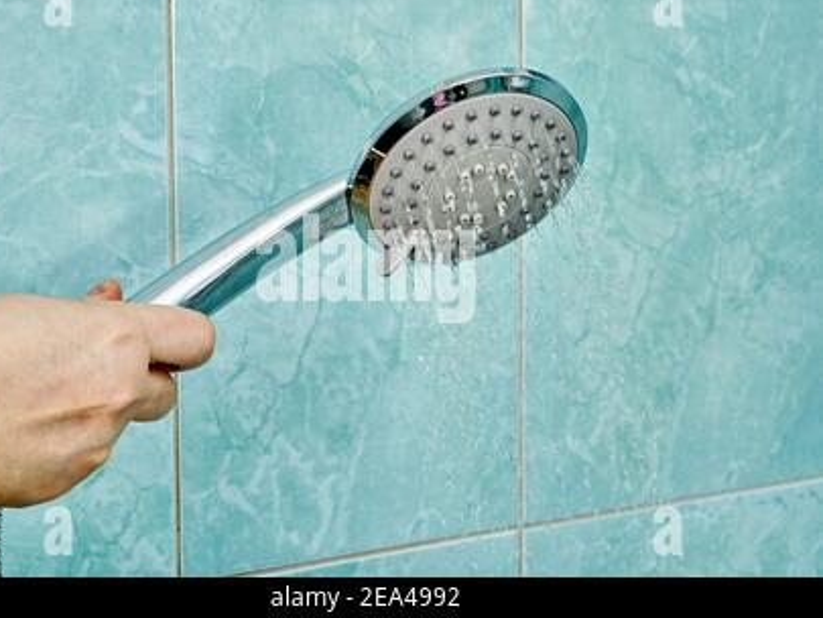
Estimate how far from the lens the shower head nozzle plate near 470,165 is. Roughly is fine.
Somewhere near 88 cm.

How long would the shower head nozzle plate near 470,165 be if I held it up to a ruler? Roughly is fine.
I'd say 11 cm.

